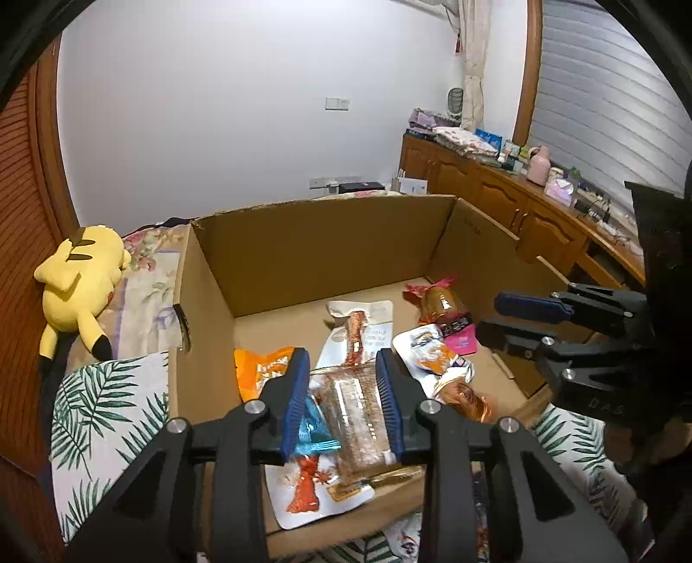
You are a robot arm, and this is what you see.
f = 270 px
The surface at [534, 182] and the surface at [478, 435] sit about 170 cm from each other.
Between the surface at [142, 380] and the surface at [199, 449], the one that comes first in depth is the surface at [199, 449].
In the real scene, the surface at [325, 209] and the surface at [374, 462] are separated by 22 cm, point to point.
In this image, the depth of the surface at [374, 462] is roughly 15 cm.
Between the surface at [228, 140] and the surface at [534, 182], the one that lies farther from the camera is the surface at [228, 140].
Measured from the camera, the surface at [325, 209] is 25 cm away.
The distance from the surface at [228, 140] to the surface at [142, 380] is 168 cm.
